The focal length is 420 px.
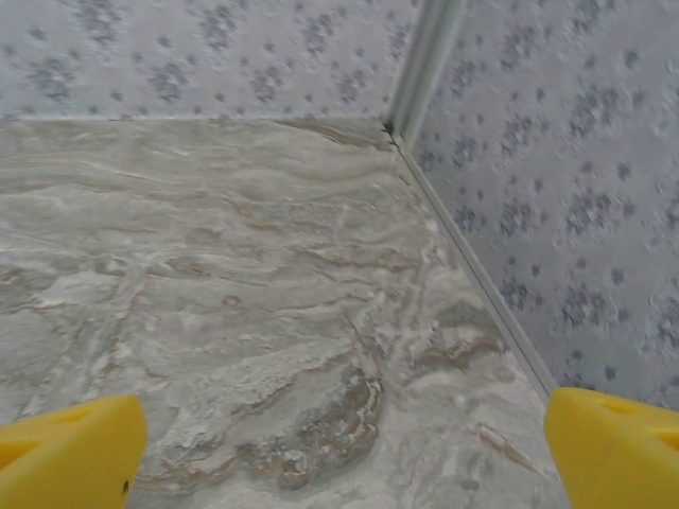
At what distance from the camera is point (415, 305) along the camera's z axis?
0.383 meters

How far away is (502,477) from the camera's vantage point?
0.974 ft

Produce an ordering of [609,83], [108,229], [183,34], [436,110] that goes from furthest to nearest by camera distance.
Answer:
[436,110] > [183,34] > [108,229] > [609,83]

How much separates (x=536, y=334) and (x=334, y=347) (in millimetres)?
224

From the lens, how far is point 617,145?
33.3 cm

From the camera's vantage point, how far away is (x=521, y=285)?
1.463 feet

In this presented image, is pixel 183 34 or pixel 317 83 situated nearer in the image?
pixel 183 34

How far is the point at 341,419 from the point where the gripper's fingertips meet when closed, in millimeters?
225

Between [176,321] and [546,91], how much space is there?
1.284 ft

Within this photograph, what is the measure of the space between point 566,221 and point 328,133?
302 mm

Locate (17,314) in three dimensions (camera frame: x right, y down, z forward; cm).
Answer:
(-24.0, 4.4, 30.4)

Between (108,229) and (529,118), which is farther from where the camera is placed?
(529,118)

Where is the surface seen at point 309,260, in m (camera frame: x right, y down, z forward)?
(-0.030, 0.005, 0.393)

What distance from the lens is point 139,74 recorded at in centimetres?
46.4

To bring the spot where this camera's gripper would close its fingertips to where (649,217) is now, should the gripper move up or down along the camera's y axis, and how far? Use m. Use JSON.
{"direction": "up", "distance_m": 0.064}

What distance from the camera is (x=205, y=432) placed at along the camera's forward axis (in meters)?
0.278

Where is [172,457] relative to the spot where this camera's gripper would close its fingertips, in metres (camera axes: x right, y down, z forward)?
(-0.109, 0.095, 0.171)

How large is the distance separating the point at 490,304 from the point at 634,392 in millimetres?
135

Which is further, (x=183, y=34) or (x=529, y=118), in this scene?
(x=183, y=34)

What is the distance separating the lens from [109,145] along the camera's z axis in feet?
1.446

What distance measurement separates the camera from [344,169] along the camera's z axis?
494mm

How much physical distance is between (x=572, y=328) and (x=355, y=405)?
22.8 cm

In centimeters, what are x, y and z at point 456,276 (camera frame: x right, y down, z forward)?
(11.7, 2.2, 41.8)

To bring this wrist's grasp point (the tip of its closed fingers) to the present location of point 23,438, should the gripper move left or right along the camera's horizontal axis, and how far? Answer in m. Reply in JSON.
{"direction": "left", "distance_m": 0.057}

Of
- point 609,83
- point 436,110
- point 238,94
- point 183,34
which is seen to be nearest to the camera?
point 609,83

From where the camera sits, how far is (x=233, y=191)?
43.3 cm

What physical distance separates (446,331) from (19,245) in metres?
0.371
